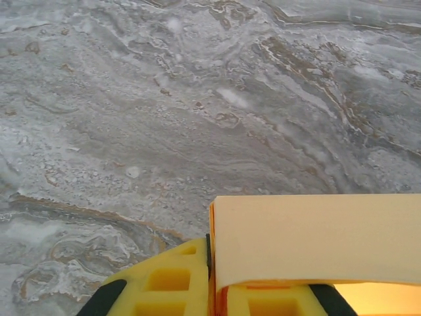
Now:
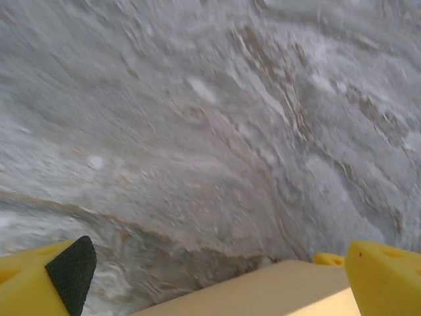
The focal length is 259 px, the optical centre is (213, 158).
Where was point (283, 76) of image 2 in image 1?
[319, 73]
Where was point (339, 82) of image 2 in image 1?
[391, 69]
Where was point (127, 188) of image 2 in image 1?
[163, 195]
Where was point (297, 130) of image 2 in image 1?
[347, 123]
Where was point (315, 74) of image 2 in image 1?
[358, 66]
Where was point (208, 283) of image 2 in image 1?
hidden
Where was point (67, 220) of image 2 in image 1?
[106, 228]
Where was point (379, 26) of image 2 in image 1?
out of view
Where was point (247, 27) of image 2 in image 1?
[271, 39]
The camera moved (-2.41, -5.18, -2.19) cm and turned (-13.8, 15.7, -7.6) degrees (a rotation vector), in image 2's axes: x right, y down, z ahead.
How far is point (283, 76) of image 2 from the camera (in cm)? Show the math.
Match in image 1: (319, 73)
Lens distortion: small
With the camera's turn undone = (319, 73) rotated by (13.8, -15.7, 7.6) degrees = (264, 18)
Disparity in y = 18 - 76 = -58 px
Pixels from centre = 18 - 158 = -140 px
Depth = (focal length × move down - pixels from centre × move ahead) / disparity = (259 × (-5.18) - (-140) × (-2.19)) / (-58) = (-1341.62 - 306.6) / (-58) = -1648.22 / (-58) = 28.4 cm
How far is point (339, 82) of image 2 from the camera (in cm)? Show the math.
Match in image 1: (391, 69)
Lens distortion: small
With the camera's turn undone = (391, 69) rotated by (13.8, -15.7, 7.6) degrees = (326, 31)
Disparity in y = 31 - 82 = -51 px
Pixels from centre = 31 - 158 = -127 px
Depth = (focal length × move down - pixels from centre × move ahead) / disparity = (259 × (-5.18) - (-127) × (-2.19)) / (-51) = (-1341.62 - 278.13) / (-51) = -1619.75 / (-51) = 31.8 cm
